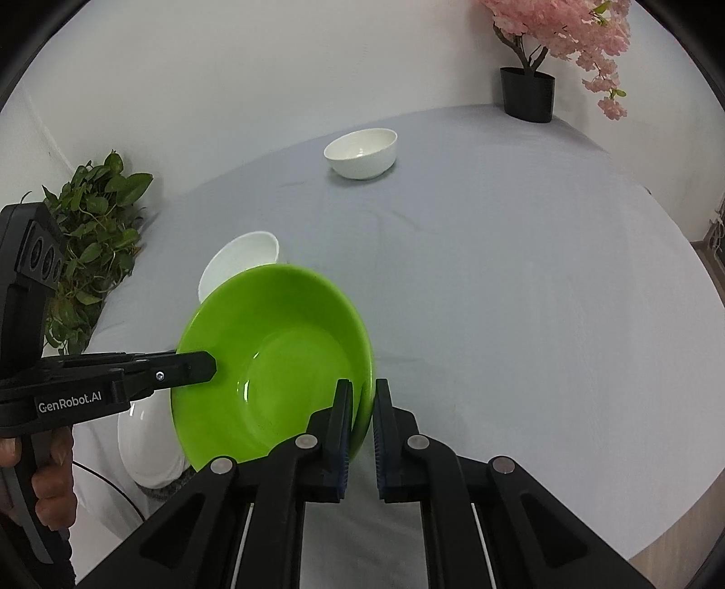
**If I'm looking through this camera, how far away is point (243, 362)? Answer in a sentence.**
The depth is 18 cm.

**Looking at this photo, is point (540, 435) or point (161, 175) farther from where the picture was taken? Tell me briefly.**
Point (161, 175), by depth.

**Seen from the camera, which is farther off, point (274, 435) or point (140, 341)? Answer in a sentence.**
It would be point (140, 341).

